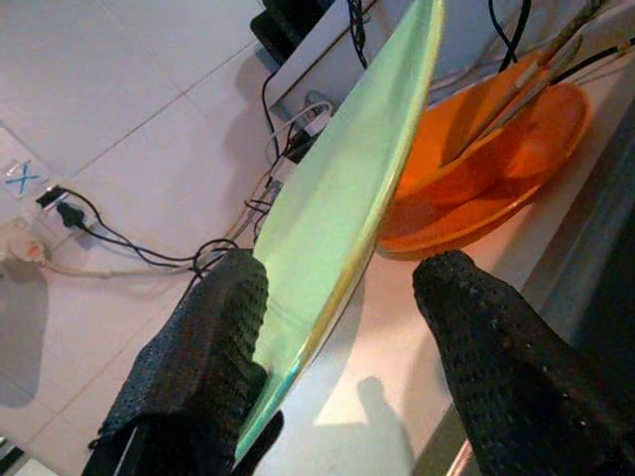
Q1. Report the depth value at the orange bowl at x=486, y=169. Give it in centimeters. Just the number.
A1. 30.5

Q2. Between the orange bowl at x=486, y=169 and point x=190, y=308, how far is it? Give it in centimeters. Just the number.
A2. 28.6

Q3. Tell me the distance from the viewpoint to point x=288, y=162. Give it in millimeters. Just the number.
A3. 698

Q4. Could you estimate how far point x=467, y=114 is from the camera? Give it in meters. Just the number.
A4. 0.394

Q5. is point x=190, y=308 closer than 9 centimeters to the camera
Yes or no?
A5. Yes

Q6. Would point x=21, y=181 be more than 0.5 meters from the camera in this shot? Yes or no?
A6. Yes

